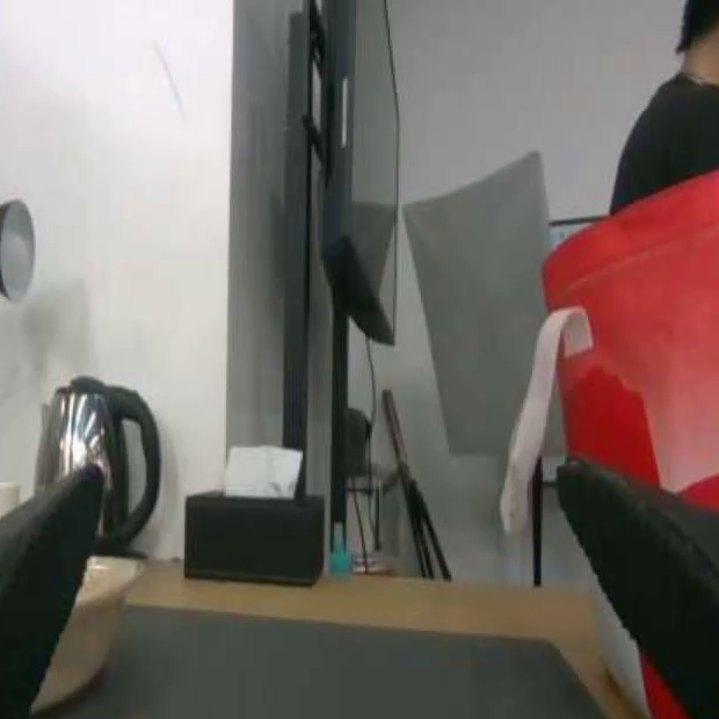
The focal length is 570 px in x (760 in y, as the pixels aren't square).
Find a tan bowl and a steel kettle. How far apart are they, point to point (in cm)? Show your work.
Tan bowl: pixel (91, 627), depth ≈ 41.0 cm
Steel kettle: pixel (86, 413), depth ≈ 89.1 cm
Difference across the image ≈ 21.2 cm
Depth difference = 89.1 − 41.0 = 48.1 cm
Distance = √(difference across the image² + depth difference²) = √(21.2² + 48.1²) = 52.6 cm
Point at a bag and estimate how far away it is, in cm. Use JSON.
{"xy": [694, 320], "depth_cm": 31.1}
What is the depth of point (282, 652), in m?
0.551
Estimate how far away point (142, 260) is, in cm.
100.4
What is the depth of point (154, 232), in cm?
99.7
